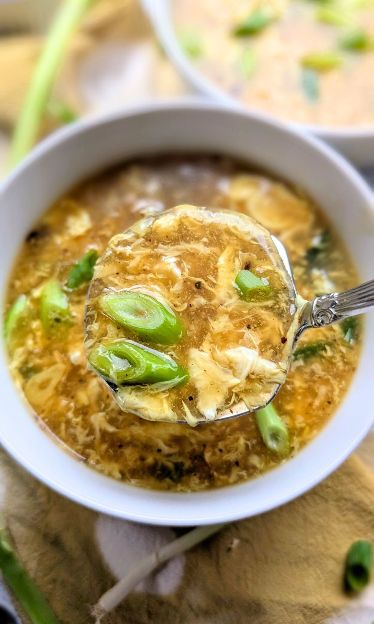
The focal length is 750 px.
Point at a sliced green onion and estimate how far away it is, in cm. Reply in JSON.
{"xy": [136, 365], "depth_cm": 22.7}
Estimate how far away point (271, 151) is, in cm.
28.4
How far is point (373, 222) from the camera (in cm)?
26.3
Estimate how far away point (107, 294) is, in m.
0.244
